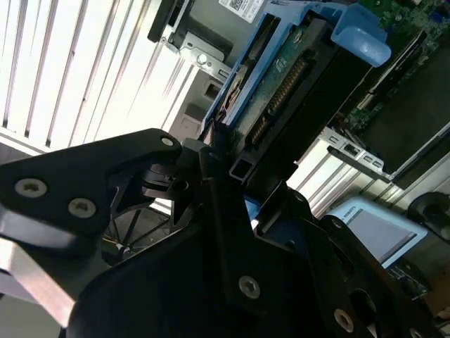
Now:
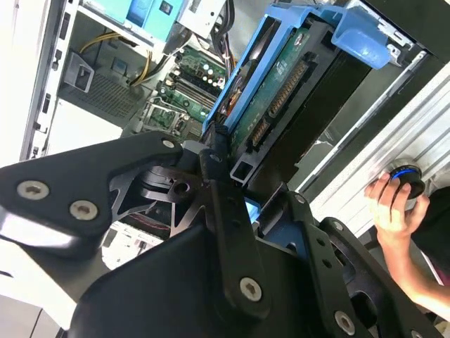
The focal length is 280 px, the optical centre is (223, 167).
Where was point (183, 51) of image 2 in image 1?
out of view
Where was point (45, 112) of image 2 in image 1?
out of view
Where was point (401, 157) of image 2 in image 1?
out of view
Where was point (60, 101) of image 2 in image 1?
out of view
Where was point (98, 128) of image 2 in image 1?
out of view
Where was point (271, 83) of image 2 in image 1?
moved
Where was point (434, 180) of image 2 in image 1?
out of view
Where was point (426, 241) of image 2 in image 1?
out of view
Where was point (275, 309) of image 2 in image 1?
on the gripper
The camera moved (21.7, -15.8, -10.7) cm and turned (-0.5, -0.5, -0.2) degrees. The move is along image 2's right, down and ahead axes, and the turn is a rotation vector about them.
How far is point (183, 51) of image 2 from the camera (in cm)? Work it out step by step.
Same point in image 1: out of view, so can't triangulate
Depth ≈ 42.0 cm
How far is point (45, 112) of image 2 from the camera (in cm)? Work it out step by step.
Same point in image 1: out of view, so can't triangulate
Depth ≈ 32.3 cm
